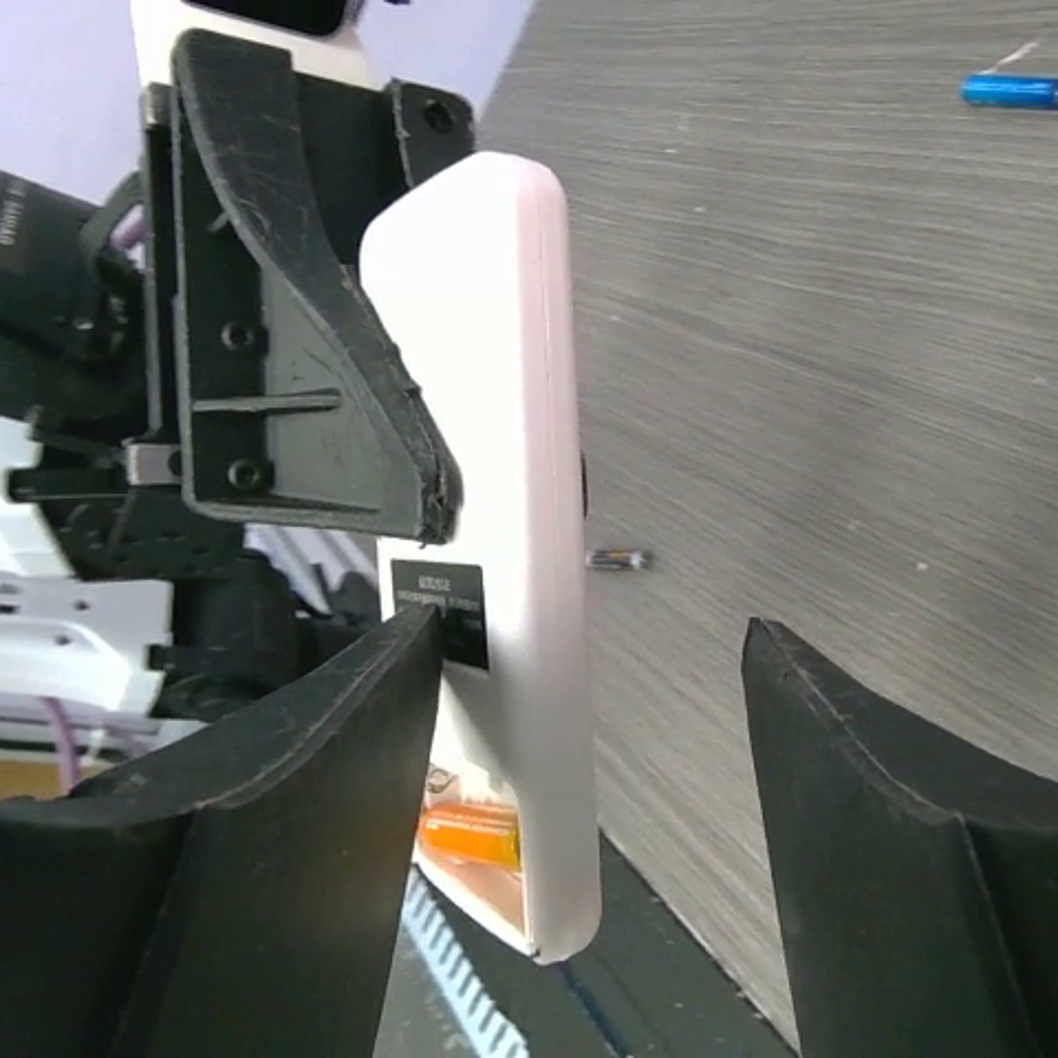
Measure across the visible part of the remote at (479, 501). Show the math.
Actual span ≈ 12.7 cm
Opposite edges: (459, 165), (507, 941)
Span in the image = sqrt((507 - 459)^2 + (941 - 165)^2) = 777 px
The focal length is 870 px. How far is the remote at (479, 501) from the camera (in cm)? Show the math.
Distance from the camera = focal length * actual span / span in the image = 870 * 12.7 / 777 = 14.2 cm
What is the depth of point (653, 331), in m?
0.457
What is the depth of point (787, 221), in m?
0.412
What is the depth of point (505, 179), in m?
0.128
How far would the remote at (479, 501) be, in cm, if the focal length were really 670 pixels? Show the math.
Distance from the camera = focal length * actual span / span in the image = 670 * 12.7 / 777 = 11.0 cm
